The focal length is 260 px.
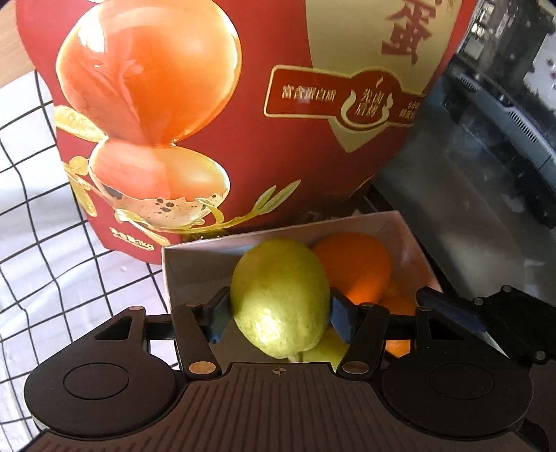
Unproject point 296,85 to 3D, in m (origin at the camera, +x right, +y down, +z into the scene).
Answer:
(0.008, -0.063, 0.101)

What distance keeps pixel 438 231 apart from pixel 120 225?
10.82 inches

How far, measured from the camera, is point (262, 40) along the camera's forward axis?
80 millimetres

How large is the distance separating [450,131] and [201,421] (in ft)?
1.05

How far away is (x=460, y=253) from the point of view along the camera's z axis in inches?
8.03

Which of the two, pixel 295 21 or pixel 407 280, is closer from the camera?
pixel 295 21

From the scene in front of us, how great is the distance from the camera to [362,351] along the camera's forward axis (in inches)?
2.65

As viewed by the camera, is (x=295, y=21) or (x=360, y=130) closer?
(x=295, y=21)

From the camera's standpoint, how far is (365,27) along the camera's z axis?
0.277ft

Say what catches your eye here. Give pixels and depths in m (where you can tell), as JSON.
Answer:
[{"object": "yellow-green fruit", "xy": [280, 301], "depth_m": 0.118}, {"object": "open white box", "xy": [181, 275], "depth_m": 0.174}, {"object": "thin black grid", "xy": [27, 201]}]

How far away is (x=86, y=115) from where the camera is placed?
9.1 centimetres

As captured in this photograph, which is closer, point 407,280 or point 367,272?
point 367,272

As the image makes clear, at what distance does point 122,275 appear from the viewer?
0.19 meters

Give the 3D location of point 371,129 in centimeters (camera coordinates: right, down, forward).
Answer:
(5.6, -6.0, 14.0)

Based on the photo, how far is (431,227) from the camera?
0.748 feet

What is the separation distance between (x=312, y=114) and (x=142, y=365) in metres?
0.12

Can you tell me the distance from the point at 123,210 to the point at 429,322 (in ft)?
0.56

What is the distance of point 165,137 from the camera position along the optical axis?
10.5 centimetres
